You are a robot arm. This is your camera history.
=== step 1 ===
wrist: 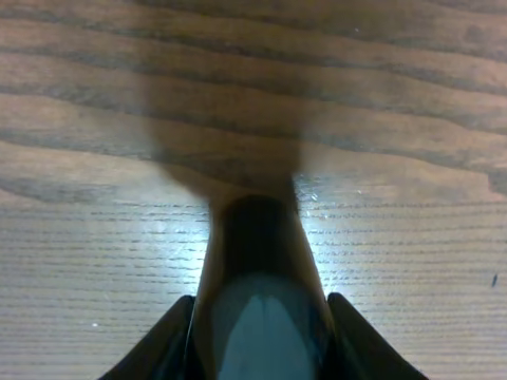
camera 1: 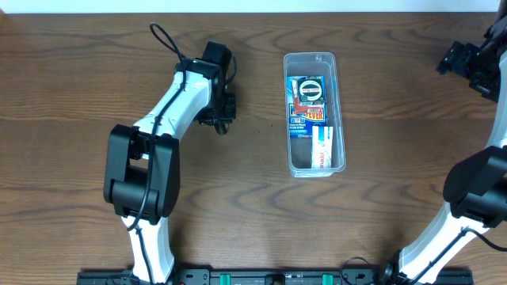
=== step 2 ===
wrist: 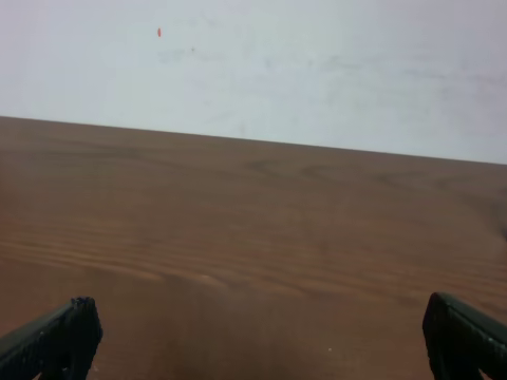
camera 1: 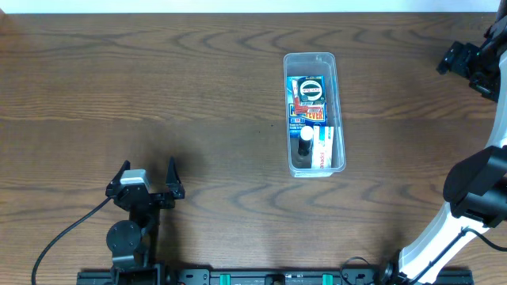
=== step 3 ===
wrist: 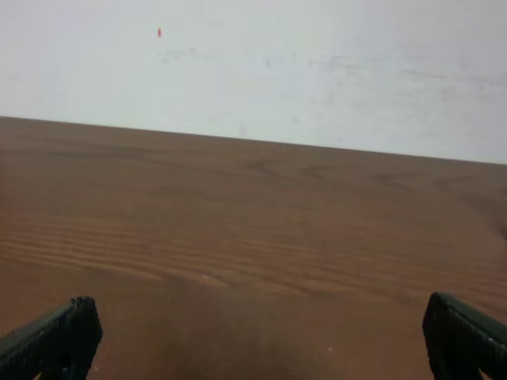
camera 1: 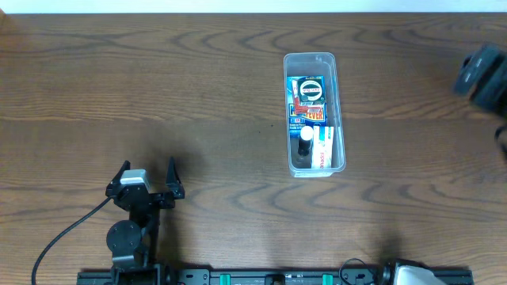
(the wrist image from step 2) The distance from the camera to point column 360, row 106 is 58cm.
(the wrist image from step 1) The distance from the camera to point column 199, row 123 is 12cm.
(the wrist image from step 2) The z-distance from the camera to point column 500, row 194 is 52cm.
